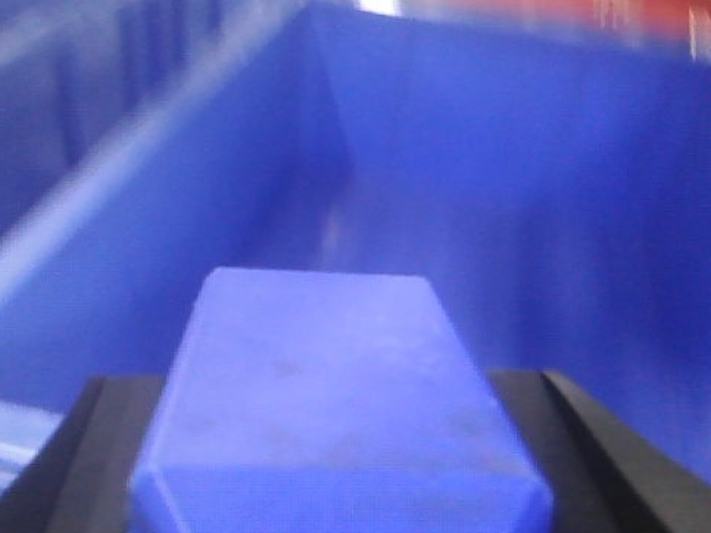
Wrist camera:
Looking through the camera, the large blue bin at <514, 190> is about 64.3 cm away.
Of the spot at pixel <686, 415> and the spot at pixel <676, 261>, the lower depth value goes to the spot at pixel <686, 415>.
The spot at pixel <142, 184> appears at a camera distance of 35.6 cm.
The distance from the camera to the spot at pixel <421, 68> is 59.7 cm.
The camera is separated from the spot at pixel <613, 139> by 60.1 cm.
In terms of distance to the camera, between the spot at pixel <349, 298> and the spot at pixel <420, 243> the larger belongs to the spot at pixel <420, 243>.
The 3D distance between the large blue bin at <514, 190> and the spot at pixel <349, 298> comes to 55.6 cm.
